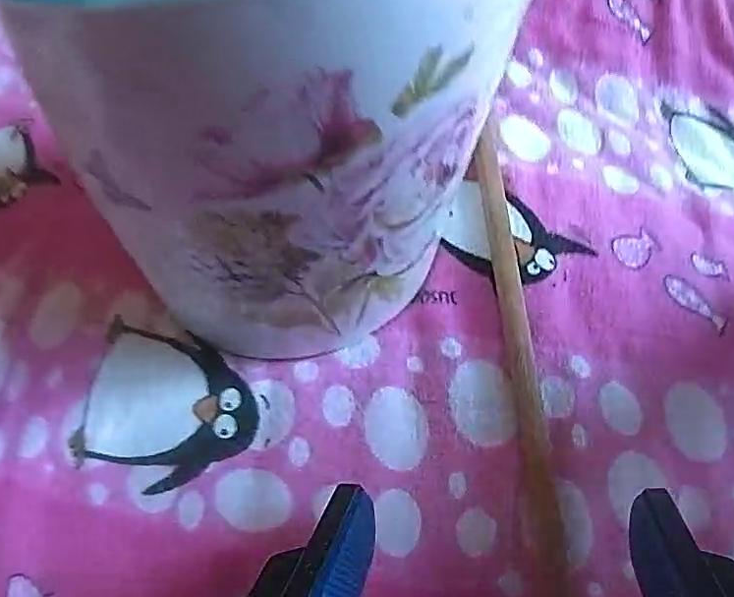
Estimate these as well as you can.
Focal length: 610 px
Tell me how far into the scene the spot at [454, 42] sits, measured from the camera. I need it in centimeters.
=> About 9.1 cm.
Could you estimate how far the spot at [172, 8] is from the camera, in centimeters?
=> About 7.1 cm.
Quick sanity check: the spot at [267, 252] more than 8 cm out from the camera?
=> Yes.
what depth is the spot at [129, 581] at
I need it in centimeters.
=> About 12.4 cm.
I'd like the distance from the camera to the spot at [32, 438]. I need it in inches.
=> About 5.7 in.
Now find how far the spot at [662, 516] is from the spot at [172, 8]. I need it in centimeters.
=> About 11.2 cm.
